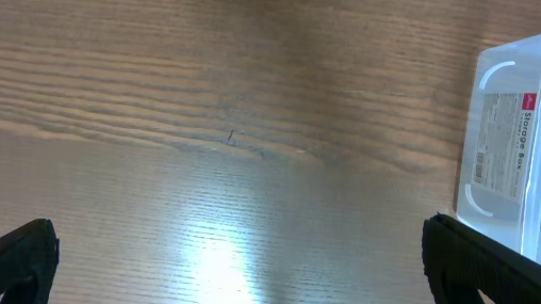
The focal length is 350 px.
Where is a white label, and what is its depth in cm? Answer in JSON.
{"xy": [508, 115], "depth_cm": 25.4}
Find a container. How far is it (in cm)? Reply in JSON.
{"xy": [524, 172], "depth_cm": 22.7}
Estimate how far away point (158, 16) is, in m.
0.312
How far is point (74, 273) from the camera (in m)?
0.324
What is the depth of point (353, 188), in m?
0.324
